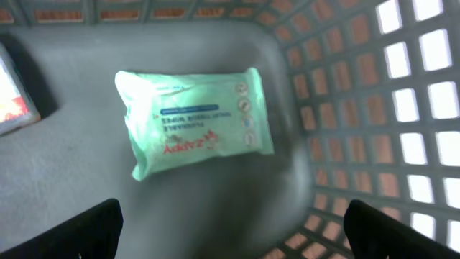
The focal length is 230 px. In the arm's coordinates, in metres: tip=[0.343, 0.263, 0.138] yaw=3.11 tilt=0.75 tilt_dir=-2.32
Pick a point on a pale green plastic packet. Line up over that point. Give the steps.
Pale green plastic packet: pixel (195, 118)
Where the gripper would land: (158, 179)
Offset right in the picture ~ 0.021 m
Offset up in the picture ~ 0.050 m
Picture right, in the arm's axes = (cos(yaw), sin(yaw)) = (cos(3.11), sin(3.11)) = (-1.000, 0.032)
Picture up, in the arm's axes = (-sin(yaw), cos(yaw)) = (-0.032, -1.000)
Move = offset right * picture right + offset up * picture up = 0.021 * (-1.000, 0.032) + 0.050 * (-0.032, -1.000) = (-0.023, -0.049) m
Goal = tip + move = (0.343, 0.263) + (-0.023, -0.049) = (0.320, 0.214) m
Length of the move = sqrt((-0.023)**2 + (-0.049)**2) = 0.054 m
Lined up to begin with (within 0.02 m)? 0.054 >= 0.02, so no
